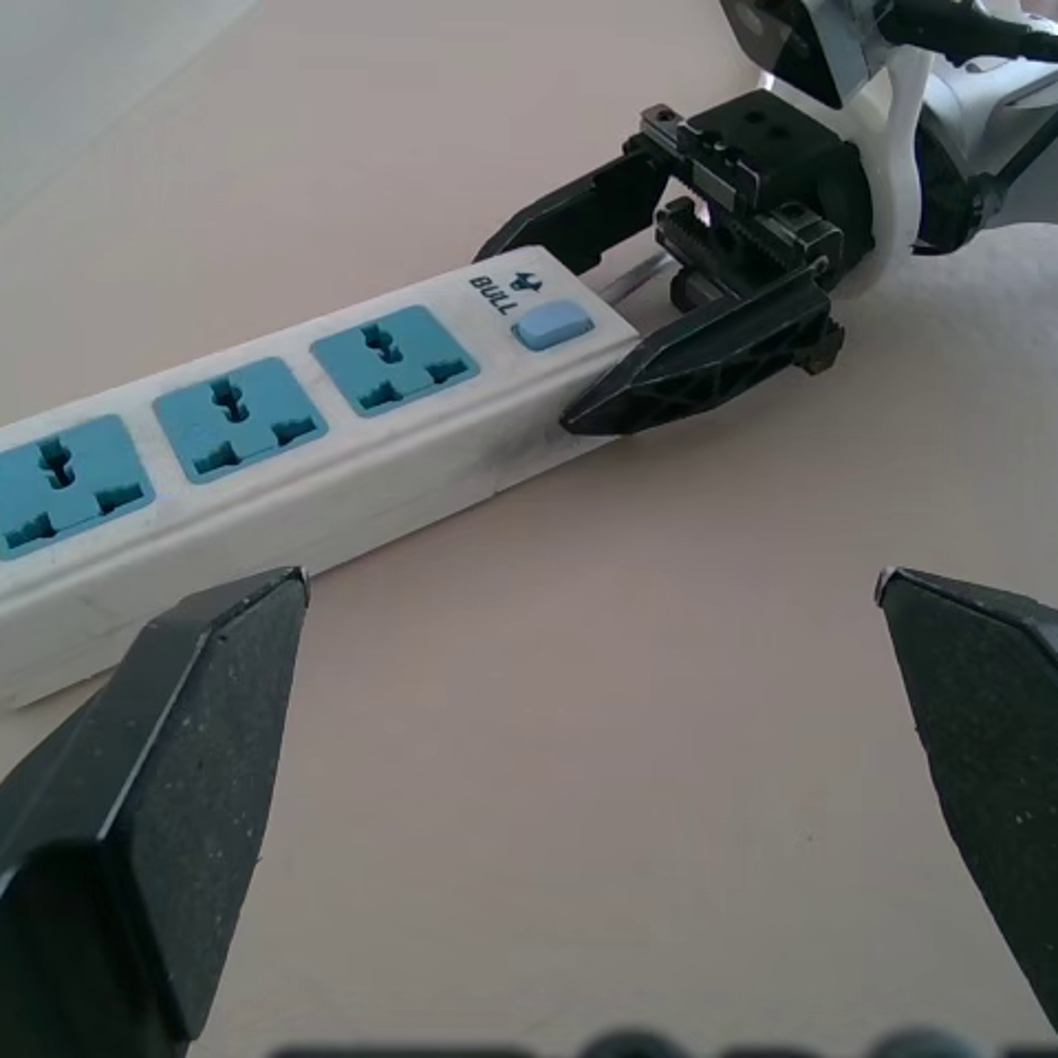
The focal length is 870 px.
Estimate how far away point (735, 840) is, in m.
0.19
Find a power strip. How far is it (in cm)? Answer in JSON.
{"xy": [305, 446], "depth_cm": 20.5}
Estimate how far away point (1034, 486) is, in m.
0.26
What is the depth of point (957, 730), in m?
0.09
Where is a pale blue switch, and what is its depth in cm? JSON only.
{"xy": [556, 320], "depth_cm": 22.9}
